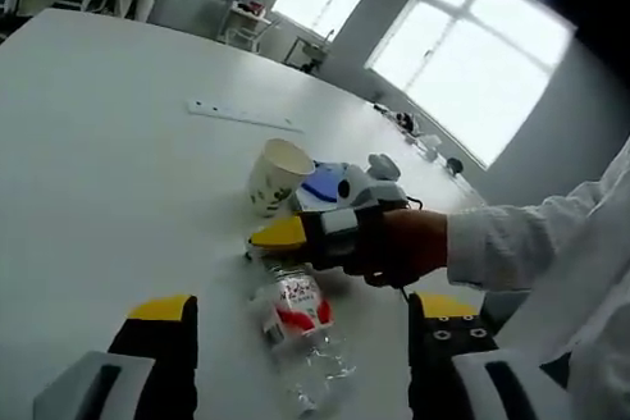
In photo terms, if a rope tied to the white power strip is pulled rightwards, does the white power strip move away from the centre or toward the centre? toward the centre
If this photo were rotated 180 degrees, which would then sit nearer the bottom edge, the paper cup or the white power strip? the white power strip
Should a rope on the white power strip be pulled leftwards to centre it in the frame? no
